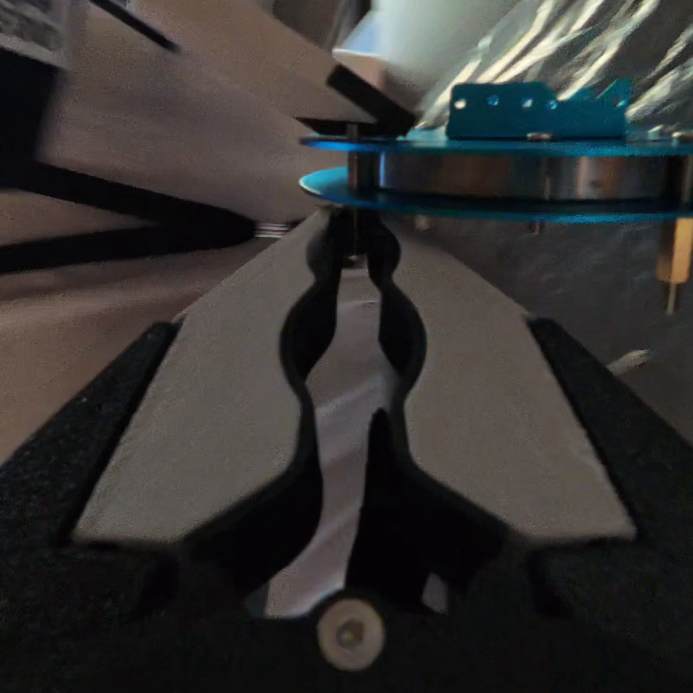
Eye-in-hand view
Question: Less than 10 cm from the camera: is that where pixel <67, 232> is? (yes/no)
Answer: No.

Question: What's the distance from my viewpoint to pixel <416, 357>? Give it in cm.
Answer: 9.1 cm.

Question: Work out how far pixel <290, 507> is from the camera's viewpoint. Give it in cm.
Answer: About 7.5 cm from the camera.

Question: how far past pixel <518, 277> is pixel <182, 178>, depth-wise
Give it in cm.
Answer: That's about 4.5 cm.

Question: depth from camera for pixel <325, 488>
Give it in cm.
Answer: It's roughly 30.4 cm from the lens.

